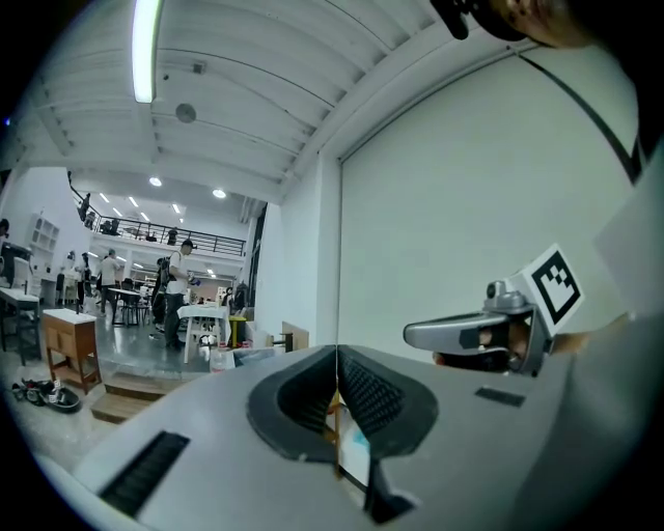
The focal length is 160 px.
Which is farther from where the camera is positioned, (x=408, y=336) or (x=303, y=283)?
(x=303, y=283)

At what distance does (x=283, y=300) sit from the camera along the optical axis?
1.57 meters

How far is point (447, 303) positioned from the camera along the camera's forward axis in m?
0.57

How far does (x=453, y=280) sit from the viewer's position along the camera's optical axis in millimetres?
570

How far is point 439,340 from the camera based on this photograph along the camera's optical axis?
0.13m

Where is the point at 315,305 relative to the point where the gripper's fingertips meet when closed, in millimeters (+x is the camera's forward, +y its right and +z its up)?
(918, -128, -219)

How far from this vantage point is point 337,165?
139.6 centimetres

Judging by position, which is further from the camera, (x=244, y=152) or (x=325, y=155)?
(x=244, y=152)

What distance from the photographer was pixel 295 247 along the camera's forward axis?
1.52m

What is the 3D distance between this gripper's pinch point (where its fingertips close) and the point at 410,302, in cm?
72.2

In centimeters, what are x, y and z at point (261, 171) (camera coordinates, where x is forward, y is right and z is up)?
(190.0, -101.0, 131.9)

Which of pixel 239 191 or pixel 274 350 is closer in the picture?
pixel 274 350

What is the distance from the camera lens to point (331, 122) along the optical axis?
1.13m

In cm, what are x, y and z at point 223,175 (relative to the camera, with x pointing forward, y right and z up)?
(170.3, -150.1, 122.0)

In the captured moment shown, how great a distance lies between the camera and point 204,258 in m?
5.61

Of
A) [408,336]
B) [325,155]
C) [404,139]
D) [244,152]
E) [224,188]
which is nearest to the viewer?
[408,336]

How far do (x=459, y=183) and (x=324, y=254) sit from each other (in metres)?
0.92

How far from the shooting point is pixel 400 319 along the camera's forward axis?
73.4 centimetres

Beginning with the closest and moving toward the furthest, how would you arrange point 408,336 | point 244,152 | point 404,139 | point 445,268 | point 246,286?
point 408,336, point 445,268, point 404,139, point 244,152, point 246,286

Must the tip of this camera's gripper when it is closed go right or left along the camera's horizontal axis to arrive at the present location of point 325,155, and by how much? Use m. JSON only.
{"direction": "left", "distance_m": 0.090}

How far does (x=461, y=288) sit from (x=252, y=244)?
682.9 cm

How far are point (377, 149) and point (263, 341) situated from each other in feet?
7.90

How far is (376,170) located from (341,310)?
3.466ft

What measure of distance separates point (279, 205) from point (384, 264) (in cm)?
202.3

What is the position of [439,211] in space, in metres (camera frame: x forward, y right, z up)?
(0.656, 0.514, 0.264)

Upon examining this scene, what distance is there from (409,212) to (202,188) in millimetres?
7209

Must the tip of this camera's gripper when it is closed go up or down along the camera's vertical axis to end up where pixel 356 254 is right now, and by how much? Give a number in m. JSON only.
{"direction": "up", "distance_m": 0.125}
